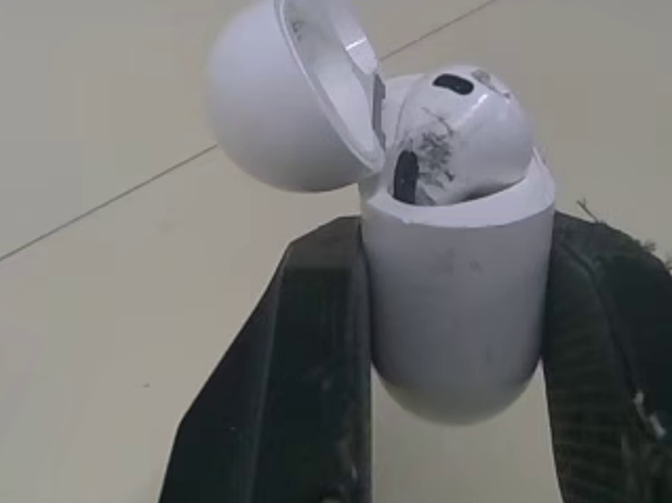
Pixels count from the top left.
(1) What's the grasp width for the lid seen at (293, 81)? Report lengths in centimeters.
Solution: About 1.7 cm across.
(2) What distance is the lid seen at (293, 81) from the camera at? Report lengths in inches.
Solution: 2.9 in, roughly.
